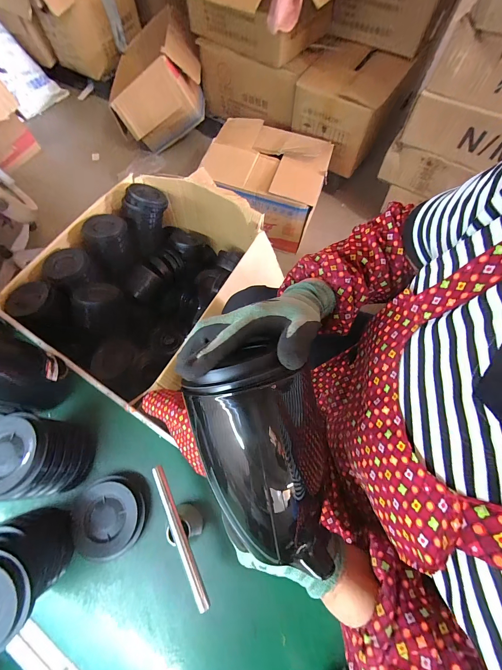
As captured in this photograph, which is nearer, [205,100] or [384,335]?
[384,335]

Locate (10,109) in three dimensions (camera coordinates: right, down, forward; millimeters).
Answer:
(-1559, -1453, 1725)

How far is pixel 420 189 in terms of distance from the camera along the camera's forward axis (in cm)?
136.5

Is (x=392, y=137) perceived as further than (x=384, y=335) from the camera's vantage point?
Yes

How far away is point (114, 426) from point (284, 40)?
1920 millimetres

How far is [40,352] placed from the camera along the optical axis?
494 millimetres

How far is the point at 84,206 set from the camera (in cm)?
216.0

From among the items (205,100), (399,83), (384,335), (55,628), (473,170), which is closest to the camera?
(384,335)

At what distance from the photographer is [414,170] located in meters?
1.340

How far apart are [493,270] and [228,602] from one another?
0.558 meters

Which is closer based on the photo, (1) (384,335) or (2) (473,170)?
(1) (384,335)

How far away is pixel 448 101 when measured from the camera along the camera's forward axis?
112.3 cm

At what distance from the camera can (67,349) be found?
0.741 m

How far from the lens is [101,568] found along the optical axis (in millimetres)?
429

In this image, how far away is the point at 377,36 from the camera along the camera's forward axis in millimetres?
1508

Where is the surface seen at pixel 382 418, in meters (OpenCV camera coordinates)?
(0.126, 0.081, 0.268)

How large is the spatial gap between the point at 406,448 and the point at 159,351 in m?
0.716

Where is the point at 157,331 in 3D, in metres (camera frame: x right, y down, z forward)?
(-0.301, -0.010, 0.853)

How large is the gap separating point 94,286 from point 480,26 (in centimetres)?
146.0

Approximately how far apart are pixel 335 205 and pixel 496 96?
821mm

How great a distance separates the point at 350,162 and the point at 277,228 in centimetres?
60.7

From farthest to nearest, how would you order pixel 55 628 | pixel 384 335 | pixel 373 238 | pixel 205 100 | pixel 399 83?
pixel 205 100, pixel 399 83, pixel 55 628, pixel 373 238, pixel 384 335

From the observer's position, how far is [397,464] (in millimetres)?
240
